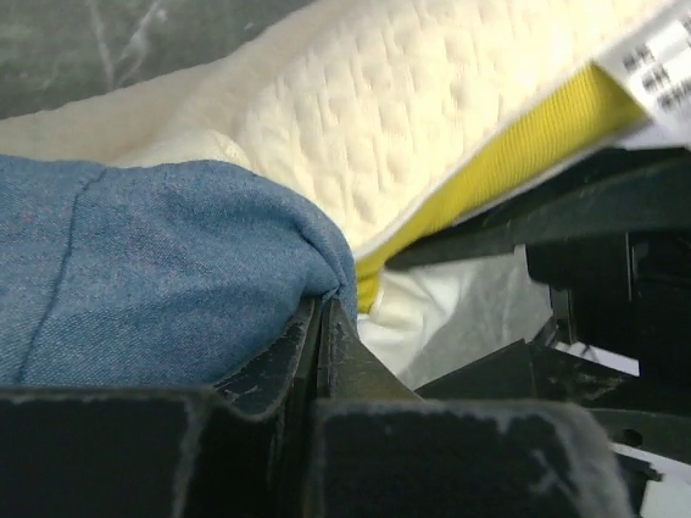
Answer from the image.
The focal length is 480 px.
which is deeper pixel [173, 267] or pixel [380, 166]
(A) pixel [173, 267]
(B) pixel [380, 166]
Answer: (B) pixel [380, 166]
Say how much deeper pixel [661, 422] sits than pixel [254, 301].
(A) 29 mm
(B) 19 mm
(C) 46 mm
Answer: (C) 46 mm
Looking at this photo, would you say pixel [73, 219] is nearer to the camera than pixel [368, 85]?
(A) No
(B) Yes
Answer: (B) Yes
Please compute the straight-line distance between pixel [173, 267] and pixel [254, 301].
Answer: 21 mm
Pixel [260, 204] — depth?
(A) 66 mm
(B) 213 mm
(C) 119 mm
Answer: (C) 119 mm
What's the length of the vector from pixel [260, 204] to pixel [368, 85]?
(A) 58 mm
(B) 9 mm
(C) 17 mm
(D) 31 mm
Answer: (A) 58 mm
